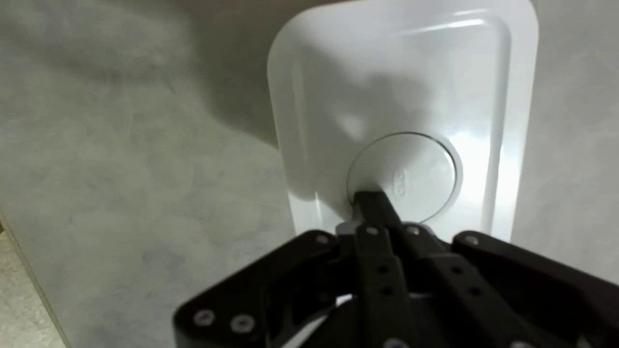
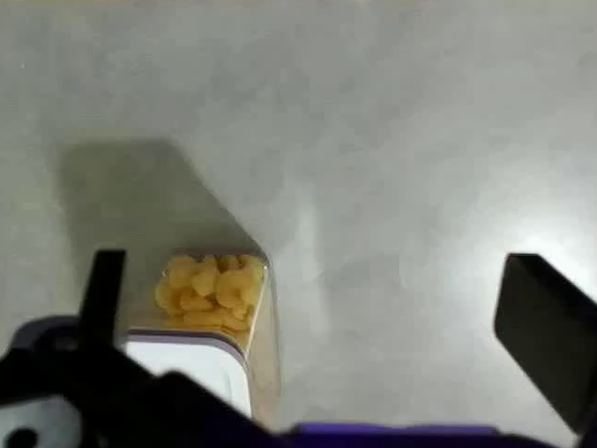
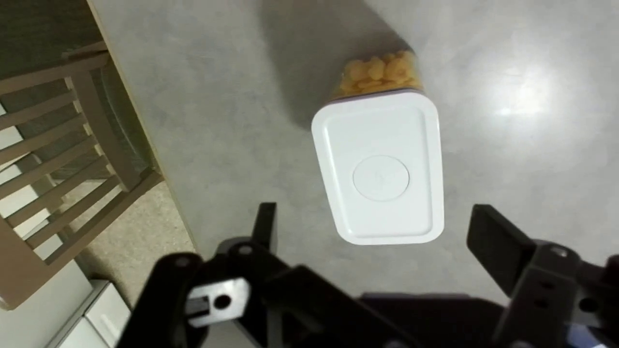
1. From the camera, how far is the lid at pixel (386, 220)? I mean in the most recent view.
Approx. 34.8 cm.
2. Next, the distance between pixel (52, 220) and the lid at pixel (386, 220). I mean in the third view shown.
Approx. 82.6 cm.
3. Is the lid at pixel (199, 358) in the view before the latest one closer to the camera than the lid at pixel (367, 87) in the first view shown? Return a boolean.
False
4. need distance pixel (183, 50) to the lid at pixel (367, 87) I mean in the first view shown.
Approx. 20.3 cm.
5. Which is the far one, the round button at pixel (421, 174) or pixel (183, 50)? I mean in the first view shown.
Pixel (183, 50).
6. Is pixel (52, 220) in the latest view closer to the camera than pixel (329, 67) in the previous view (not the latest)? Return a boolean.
False
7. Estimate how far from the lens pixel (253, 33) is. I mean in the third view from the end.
Approx. 28.6 cm.
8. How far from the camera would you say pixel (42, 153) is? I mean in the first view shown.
Approx. 33.3 cm.
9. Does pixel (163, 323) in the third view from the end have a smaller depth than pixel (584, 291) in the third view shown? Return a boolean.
False
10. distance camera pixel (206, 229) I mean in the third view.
Approx. 66.4 cm.
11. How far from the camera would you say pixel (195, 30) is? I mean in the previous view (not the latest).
Approx. 50.1 cm.
